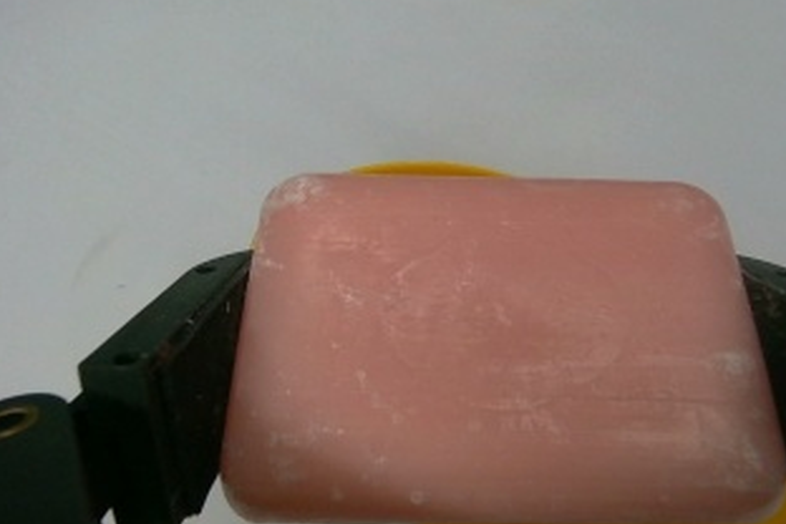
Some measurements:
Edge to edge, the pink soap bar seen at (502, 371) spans 2 in.
